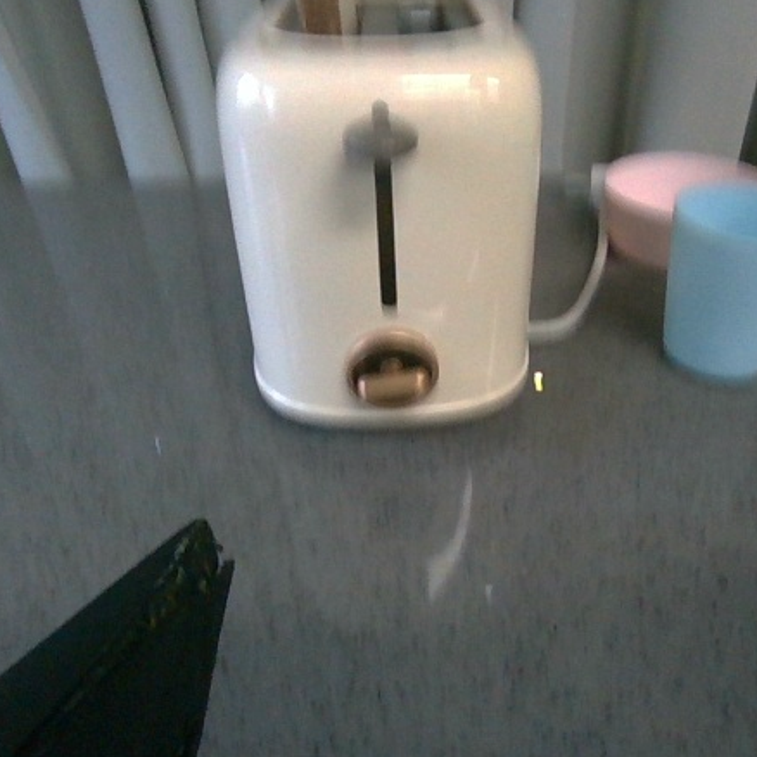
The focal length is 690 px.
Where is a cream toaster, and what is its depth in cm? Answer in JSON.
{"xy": [381, 147], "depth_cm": 21.1}
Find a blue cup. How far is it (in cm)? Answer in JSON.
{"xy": [733, 265], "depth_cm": 31.1}
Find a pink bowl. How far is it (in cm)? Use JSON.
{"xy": [629, 175], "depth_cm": 49.1}
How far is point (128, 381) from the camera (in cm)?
35.5
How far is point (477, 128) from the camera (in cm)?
23.6
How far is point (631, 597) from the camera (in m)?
0.25
